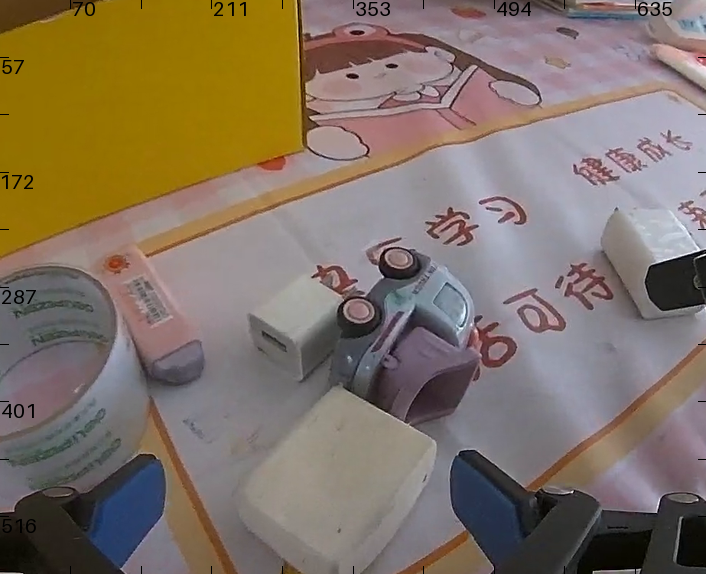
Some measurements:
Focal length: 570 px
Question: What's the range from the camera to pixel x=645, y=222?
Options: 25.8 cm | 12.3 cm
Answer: 25.8 cm

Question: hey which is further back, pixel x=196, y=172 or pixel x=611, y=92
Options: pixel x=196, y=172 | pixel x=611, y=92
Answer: pixel x=611, y=92

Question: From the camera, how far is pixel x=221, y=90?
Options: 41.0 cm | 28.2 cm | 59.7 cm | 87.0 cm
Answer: 28.2 cm

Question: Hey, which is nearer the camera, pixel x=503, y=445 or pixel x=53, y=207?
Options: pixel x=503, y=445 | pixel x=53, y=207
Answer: pixel x=503, y=445

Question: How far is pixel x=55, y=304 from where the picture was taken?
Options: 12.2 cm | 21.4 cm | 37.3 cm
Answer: 21.4 cm

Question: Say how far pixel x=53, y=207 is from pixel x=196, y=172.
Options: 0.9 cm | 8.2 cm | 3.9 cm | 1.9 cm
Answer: 8.2 cm

